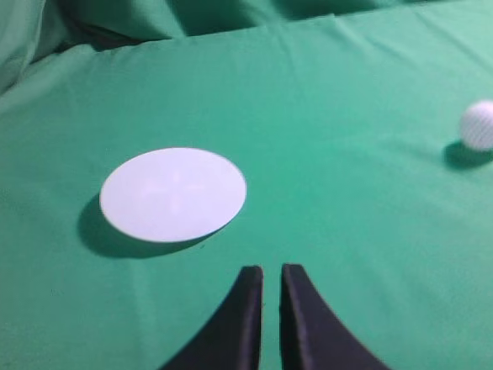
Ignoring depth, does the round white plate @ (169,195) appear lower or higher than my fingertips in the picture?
The round white plate @ (169,195) is higher in the picture.

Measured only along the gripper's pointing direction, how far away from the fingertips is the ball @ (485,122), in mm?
236 mm forward.

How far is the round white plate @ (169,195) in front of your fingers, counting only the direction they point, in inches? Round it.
9 in from the fingertips.

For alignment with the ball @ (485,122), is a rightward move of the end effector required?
Yes.

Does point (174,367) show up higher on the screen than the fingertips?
No.

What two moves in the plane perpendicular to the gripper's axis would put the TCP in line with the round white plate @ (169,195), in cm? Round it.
Go 8 cm left and 6 cm down.

